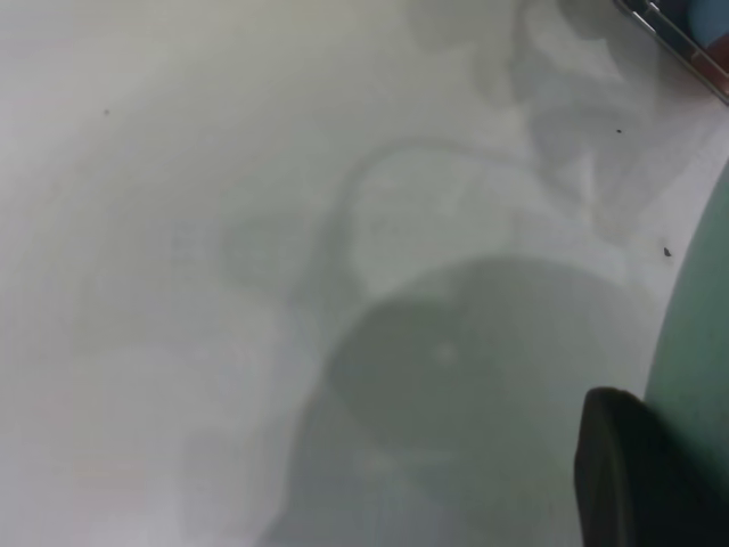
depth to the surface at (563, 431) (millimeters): 248
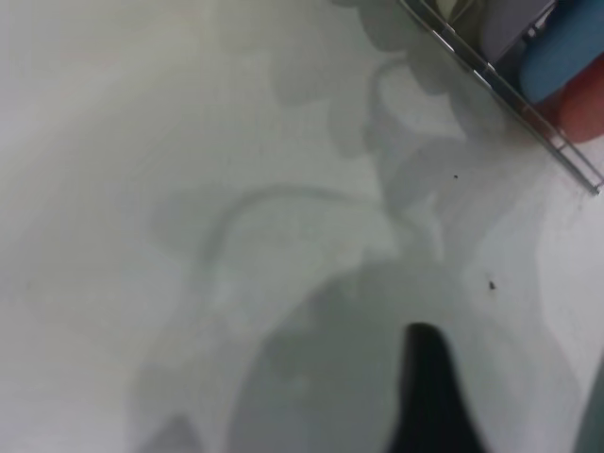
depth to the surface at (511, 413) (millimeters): 270
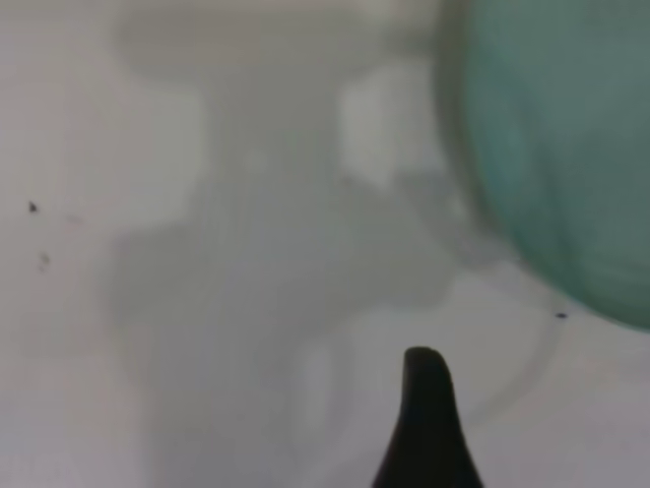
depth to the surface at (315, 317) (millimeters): 257
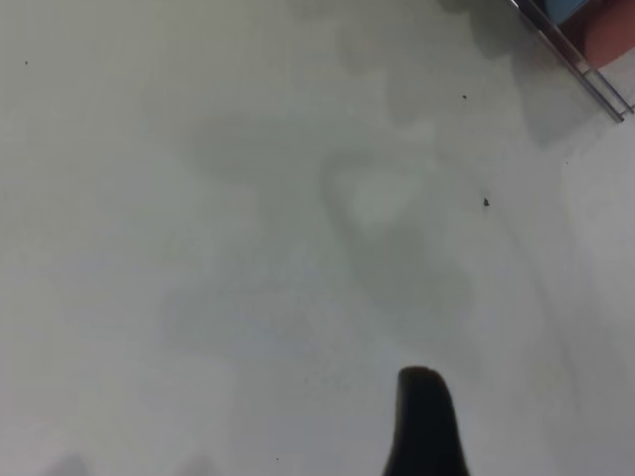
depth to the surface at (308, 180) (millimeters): 351
